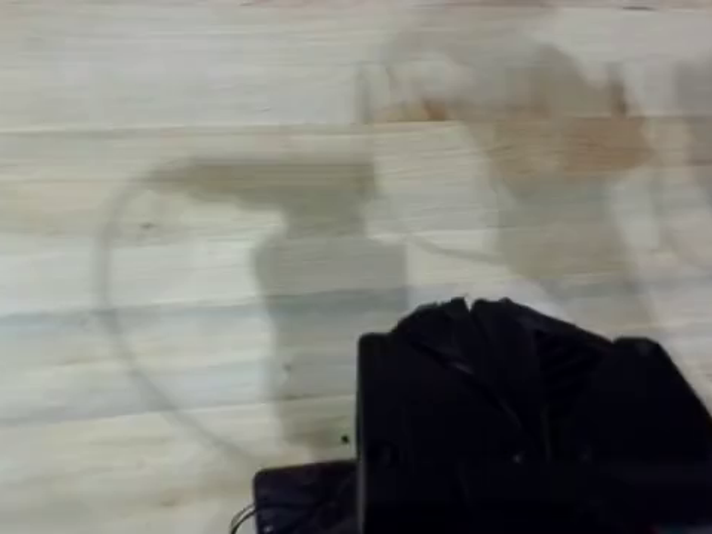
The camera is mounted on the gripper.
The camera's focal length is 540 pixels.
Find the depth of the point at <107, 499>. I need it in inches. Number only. 17.5
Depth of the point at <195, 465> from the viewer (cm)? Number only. 45.2
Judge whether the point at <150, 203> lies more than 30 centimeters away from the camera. yep
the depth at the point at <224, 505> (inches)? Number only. 18.1
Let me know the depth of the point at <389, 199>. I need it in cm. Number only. 45.5
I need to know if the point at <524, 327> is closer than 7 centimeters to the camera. nope
